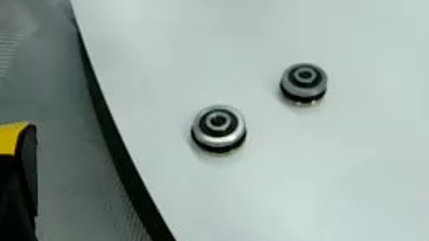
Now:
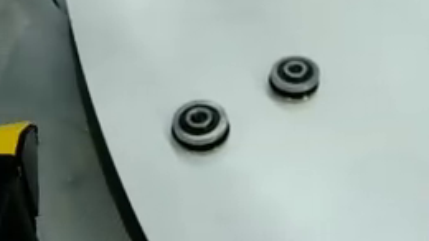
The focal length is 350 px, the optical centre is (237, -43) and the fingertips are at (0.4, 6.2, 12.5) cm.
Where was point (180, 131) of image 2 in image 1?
[200, 133]
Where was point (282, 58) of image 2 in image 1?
[293, 65]
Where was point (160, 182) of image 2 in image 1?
[183, 182]
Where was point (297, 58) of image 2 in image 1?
[307, 65]
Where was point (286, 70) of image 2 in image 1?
[296, 76]
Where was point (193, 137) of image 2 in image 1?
[213, 140]
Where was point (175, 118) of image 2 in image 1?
[195, 121]
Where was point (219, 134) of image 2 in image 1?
[237, 137]
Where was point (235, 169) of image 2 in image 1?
[252, 170]
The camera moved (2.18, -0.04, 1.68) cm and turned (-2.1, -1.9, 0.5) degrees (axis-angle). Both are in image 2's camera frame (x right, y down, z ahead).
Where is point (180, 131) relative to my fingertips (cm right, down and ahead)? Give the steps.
Match in image 1: (200, 133)
Lens distortion: noticeable, but triangulation still works here
Corrected for the turn = (200, 133) rotated by (2.1, 1.9, -0.5) degrees = (214, 117)
Shift in x = 214 - 180 = 34 px
Pixels from centre = 214 - 237 = -23 px
Depth = (focal length * move right - pixels from centre * move ahead) / shift = (350 * 2.18 - (-23) * 1.68) / 34 = (763 - (-38.64)) / 34 = 801.64 / 34 = 23.6 cm
Right of the camera ≈ -4.2 cm
Down from the camera ≈ 13.0 cm
From the fingertips = (right, down, depth) - fingertips = (-4.2, 13.0, 23.6) - (0.4, 6.2, 12.5) = (-4.6, 6.8, 11.1) cm
Would closing now pinch that exact spot? no
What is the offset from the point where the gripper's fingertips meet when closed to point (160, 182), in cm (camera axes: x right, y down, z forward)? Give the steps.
Match in image 1: (183, 182)
Lens distortion: too large to triangulate
Estimated depth ≈ 20.4 cm
Right of the camera ≈ -5.3 cm
Down from the camera ≈ 15.8 cm
From the fingertips = (right, down, depth) - fingertips = (-5.3, 15.8, 20.4) - (0.4, 6.2, 12.5) = (-5.7, 9.6, 7.9) cm
Would closing now pinch that exact spot? no
